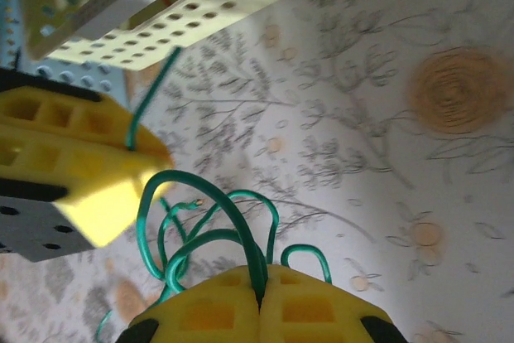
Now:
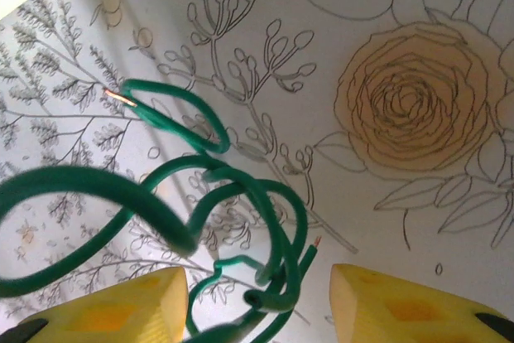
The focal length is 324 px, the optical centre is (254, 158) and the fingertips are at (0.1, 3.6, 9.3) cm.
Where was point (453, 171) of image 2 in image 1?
[480, 133]
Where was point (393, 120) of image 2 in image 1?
[442, 103]
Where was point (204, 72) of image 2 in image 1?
[325, 74]
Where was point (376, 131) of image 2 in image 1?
[431, 109]
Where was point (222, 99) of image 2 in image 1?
[334, 90]
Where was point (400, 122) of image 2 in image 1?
[446, 104]
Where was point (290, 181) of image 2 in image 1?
[373, 141]
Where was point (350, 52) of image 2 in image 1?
[418, 63]
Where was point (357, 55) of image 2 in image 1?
[422, 65]
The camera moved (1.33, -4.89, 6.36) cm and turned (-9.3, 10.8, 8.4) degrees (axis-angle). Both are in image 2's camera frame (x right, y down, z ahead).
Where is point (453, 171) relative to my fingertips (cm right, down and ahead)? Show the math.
In image 1: (480, 133)
Lens distortion: small
Without the rotation = (480, 133) rotated by (9.3, -10.8, -8.4) degrees = (395, 58)
Shift in y = 58 - 171 = -113 px
Pixels from centre = 58 - 158 = -100 px
Depth = (focal length * move down - pixels from centre * move ahead) / shift = (324 * (-4.89) - (-100) * 6.36) / (-113) = (-1584.36 - (-636)) / (-113) = -948.36 / (-113) = 8.4 cm
Right of the camera = (x - centre x) * depth / focal length = (453 - 254) * 8.4 / 324 = 5.2 cm
Down from the camera = (y - centre y) * depth / focal length = (171 - 158) * 8.4 / 324 = 0.3 cm
From the fingertips = (right, down, depth) - fingertips = (5.2, 0.3, 8.4) - (0.1, 3.6, 9.3) = (5.1, -3.3, -0.9) cm
Is that point where the fingertips would close? no
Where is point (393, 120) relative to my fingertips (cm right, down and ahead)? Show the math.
In image 1: (442, 103)
Lens distortion: small
Without the rotation = (442, 103) rotated by (9.3, -10.8, -8.4) degrees = (361, 32)
Shift in y = 32 - 120 = -88 px
Pixels from centre = 32 - 158 = -126 px
Depth = (focal length * move down - pixels from centre * move ahead) / shift = (324 * (-4.89) - (-126) * 6.36) / (-88) = (-1584.36 - (-801.36)) / (-88) = -783 / (-88) = 8.9 cm
Right of the camera = (x - centre x) * depth / focal length = (393 - 254) * 8.9 / 324 = 3.8 cm
Down from the camera = (y - centre y) * depth / focal length = (120 - 158) * 8.9 / 324 = -1.0 cm
From the fingertips = (right, down, depth) - fingertips = (3.8, -1.0, 8.9) - (0.1, 3.6, 9.3) = (3.7, -4.6, -0.4) cm
Is that point where the fingertips would close? no
